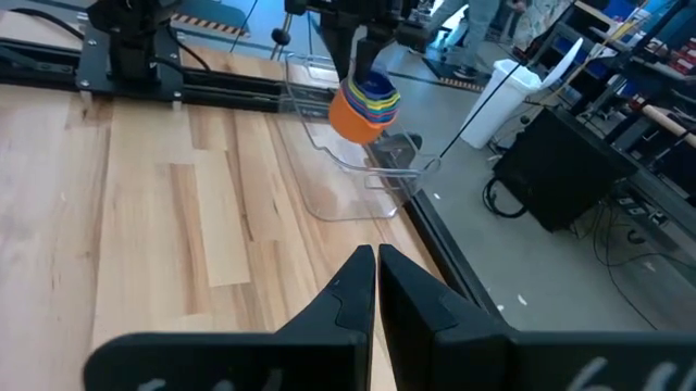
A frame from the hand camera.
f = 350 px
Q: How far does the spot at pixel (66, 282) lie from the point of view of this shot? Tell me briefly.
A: Approximately 0.31 metres.
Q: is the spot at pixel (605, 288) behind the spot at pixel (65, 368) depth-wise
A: yes
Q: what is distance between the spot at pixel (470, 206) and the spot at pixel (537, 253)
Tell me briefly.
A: ~0.48 metres
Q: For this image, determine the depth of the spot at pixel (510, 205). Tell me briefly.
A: It's 2.36 metres away.
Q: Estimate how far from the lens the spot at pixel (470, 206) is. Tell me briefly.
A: It's about 2.21 metres away.
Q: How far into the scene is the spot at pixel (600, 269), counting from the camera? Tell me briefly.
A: I'd estimate 2.25 metres.
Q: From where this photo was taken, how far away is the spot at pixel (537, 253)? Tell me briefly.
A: Close to 2.13 metres.
